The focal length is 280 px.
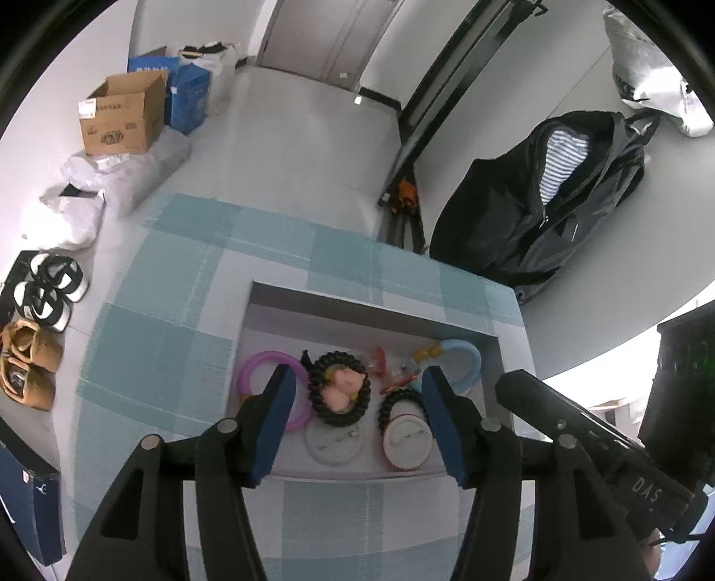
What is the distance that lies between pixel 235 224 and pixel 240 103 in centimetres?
140.1

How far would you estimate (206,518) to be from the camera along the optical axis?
41 millimetres

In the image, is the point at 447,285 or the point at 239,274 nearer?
the point at 239,274

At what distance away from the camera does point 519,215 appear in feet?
1.099

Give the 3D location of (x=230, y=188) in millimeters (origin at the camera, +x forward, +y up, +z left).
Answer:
(779, 383, 414)

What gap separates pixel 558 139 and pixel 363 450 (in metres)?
0.393

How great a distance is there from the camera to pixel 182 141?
2.288ft

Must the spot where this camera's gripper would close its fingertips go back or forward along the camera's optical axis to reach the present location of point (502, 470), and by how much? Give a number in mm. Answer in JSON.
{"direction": "back", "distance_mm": 76}

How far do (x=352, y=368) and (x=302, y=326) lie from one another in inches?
1.79

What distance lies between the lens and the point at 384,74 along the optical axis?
1.555 m

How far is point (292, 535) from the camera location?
126 millimetres

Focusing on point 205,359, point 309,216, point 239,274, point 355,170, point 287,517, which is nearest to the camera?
point 287,517

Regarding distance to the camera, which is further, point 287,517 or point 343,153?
point 343,153

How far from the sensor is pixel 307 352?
0.571ft

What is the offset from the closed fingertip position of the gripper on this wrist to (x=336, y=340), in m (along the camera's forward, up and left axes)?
(0.064, 0.010, 0.014)

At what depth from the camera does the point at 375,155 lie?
48.66 inches

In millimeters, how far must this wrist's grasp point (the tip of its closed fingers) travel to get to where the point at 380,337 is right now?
64

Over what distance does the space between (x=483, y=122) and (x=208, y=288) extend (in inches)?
36.86

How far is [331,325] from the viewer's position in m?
0.178

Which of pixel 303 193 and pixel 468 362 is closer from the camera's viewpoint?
pixel 468 362

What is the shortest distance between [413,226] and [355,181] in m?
0.314

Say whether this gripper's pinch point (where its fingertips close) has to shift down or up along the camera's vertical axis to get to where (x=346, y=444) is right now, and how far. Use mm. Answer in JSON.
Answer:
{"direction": "down", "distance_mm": 60}

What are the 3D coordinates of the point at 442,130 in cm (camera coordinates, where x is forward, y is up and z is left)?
(94.8, 73.3, -35.7)

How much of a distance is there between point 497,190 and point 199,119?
1.178 meters

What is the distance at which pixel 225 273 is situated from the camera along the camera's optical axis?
197 millimetres

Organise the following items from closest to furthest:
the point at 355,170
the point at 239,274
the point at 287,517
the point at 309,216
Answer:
the point at 287,517, the point at 239,274, the point at 309,216, the point at 355,170

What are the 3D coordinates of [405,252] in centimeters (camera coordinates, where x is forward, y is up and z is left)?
(29.4, 5.8, -5.2)
